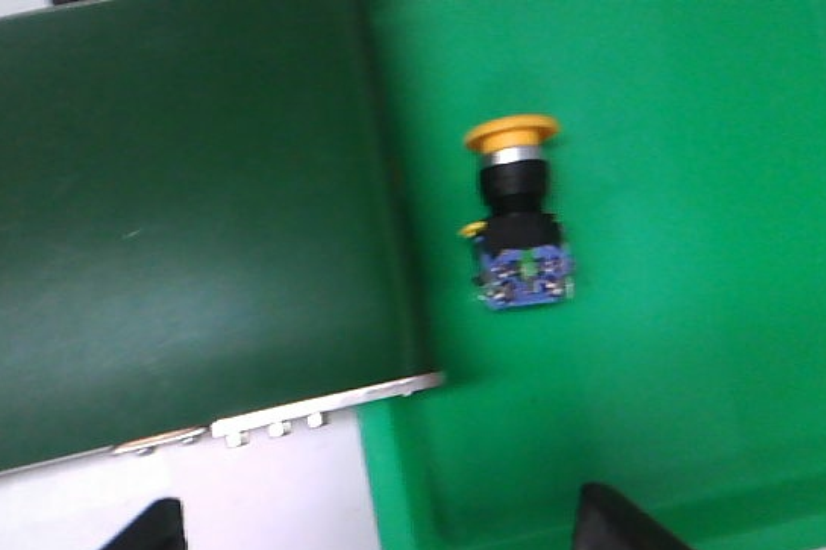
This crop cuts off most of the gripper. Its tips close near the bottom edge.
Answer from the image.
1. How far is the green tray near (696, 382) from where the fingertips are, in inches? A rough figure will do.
10 in
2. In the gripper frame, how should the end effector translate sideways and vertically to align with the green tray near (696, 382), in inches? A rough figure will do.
right by 5 in / down by 2 in
